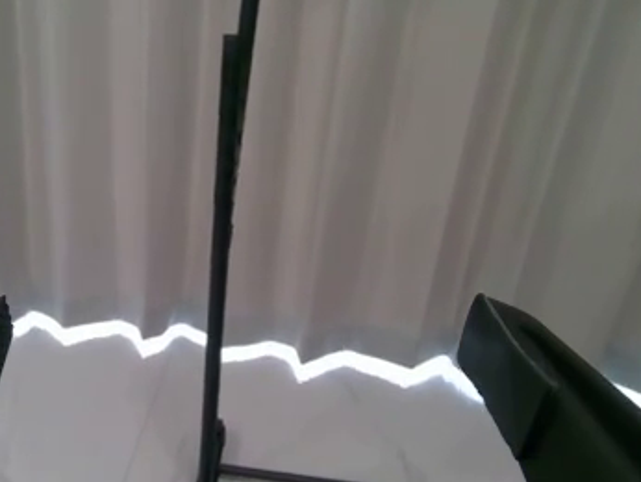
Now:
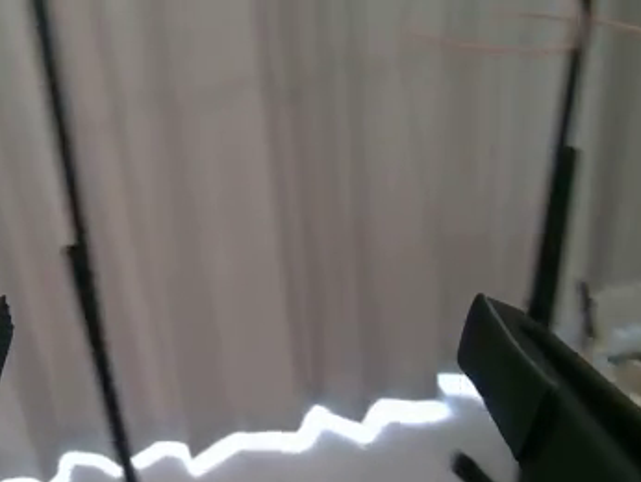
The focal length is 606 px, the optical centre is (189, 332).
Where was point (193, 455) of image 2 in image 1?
[302, 361]
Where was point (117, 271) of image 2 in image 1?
[283, 144]
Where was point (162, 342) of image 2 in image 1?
[304, 234]
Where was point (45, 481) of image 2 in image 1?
[145, 335]
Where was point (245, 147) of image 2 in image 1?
[468, 40]
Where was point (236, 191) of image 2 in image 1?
[440, 91]
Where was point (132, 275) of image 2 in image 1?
[297, 153]
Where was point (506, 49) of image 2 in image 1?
out of view
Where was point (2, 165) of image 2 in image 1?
out of view
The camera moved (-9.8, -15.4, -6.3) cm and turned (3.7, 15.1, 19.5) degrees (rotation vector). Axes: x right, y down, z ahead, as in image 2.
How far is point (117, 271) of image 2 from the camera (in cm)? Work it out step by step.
In image 1: (283, 144)
Lens distortion: small
Without the rotation = (283, 144) rotated by (-3.7, -15.1, -19.5) degrees = (64, 191)
Shift in y = 191 − 271 = -80 px
Pixels from centre = 191 − 332 = -141 px
Depth = (focal length × move down − pixels from centre × move ahead) / shift = (606 × (-15.4) − (-141) × (-6.3)) / (-80) = (-9332.4 − 888.3) / (-80) = -10220.7 / (-80) = 127.8 cm
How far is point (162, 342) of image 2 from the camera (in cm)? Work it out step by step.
In image 1: (304, 234)
Lens distortion: small
Without the rotation = (304, 234) rotated by (-3.7, -15.1, -19.5) degrees = (114, 269)
Shift in y = 269 − 342 = -73 px
Pixels from centre = 269 − 332 = -63 px
Depth = (focal length × move down − pixels from centre × move ahead) / shift = (606 × (-15.4) − (-63) × (-6.3)) / (-73) = (-9332.4 − 396.9) / (-73) = -9729.3 / (-73) = 133.3 cm
